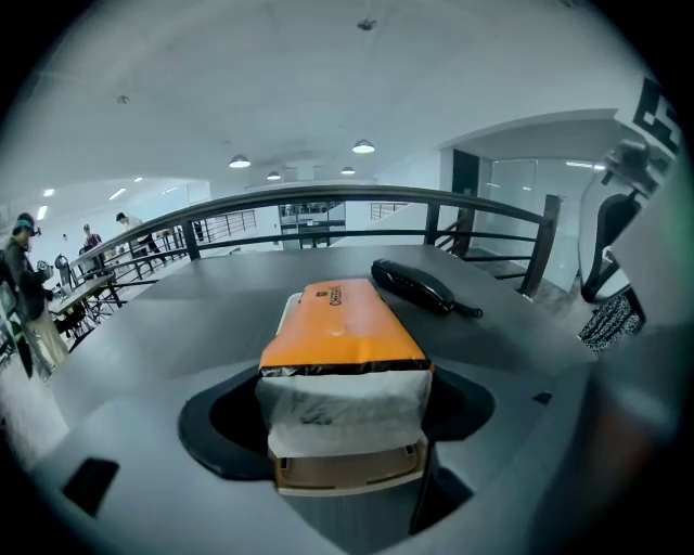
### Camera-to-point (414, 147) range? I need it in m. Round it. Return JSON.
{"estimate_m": 3.1}

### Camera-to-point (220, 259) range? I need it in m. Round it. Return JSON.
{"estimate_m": 0.6}

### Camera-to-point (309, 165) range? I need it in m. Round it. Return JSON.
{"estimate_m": 5.3}

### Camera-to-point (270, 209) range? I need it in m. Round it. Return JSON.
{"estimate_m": 6.5}

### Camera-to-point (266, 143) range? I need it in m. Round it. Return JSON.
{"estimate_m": 4.0}

